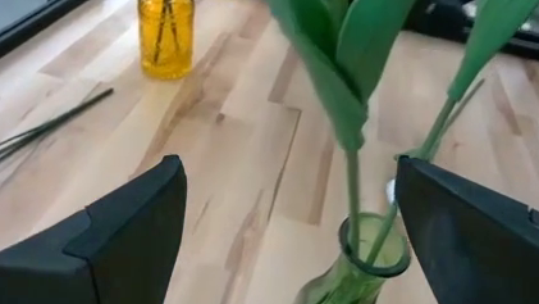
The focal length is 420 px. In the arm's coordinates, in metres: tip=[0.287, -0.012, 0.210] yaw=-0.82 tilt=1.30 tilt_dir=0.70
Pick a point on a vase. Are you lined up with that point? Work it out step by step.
Vase: at (357, 264)
Spot straight below the gripper: below the image
Gap right in the image ≈ 0.053 m
Gap up in the image ≈ 0.037 m
Image right, in the arm's axes = (cos(yaw), sin(yaw)) = (cos(-0.82), sin(-0.82)) = (0.682, -0.731)
Image up, in the arm's axes = (-sin(yaw), cos(yaw)) = (0.731, 0.682)
Move = gap right × image right + gap up × image up = 0.053 × (0.682, -0.731) + 0.037 × (0.731, 0.682) = (0.063, -0.014) m
New position = tip + move = (0.287, -0.012) + (0.063, -0.014) = (0.350, -0.026) m
Length of the move = √(0.063² + (-0.014)²) = 0.065 m
Lined up (within 0.02 m)? 0.065 ≥ 0.02, so no
